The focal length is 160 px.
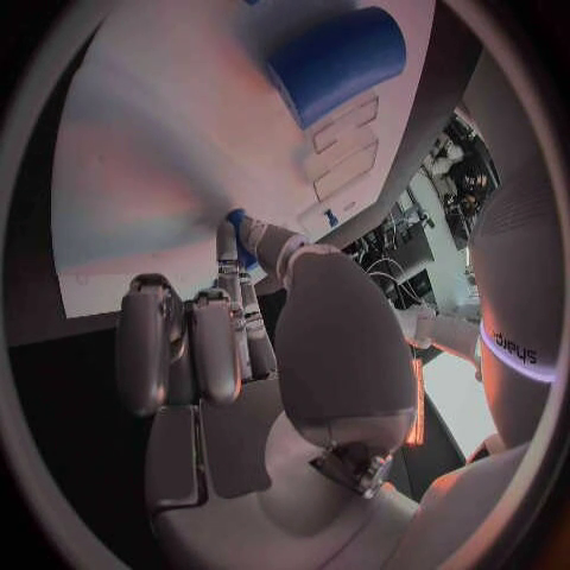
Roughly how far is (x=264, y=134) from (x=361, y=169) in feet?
0.339

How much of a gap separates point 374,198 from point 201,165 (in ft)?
1.075

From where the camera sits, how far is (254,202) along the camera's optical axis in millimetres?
134

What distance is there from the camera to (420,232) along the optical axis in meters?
1.202

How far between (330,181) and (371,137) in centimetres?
4.8

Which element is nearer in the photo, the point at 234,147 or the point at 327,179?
the point at 234,147

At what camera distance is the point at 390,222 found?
123.2cm

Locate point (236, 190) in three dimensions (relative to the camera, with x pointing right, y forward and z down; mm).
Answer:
(-34, 112, -58)

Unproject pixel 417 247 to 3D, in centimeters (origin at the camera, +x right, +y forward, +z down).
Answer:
(136.0, 123.0, -29.8)

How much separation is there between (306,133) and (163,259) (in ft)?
0.491

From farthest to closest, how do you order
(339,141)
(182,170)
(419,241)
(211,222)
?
1. (419,241)
2. (211,222)
3. (339,141)
4. (182,170)

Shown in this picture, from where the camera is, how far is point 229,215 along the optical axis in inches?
4.68

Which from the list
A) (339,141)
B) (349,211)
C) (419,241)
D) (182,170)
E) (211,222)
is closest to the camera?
(182,170)

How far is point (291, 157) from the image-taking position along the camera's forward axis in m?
0.108

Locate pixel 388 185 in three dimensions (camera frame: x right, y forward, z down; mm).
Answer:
(217, 254, -160)

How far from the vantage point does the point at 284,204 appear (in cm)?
16.1

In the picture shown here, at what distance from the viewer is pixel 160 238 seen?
0.104 metres

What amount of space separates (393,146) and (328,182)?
0.117 m

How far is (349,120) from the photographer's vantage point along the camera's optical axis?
0.270 feet

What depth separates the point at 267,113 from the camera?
7.1 centimetres

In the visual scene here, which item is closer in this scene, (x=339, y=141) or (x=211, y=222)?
(x=339, y=141)

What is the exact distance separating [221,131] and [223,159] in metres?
0.017

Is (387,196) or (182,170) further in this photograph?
(387,196)
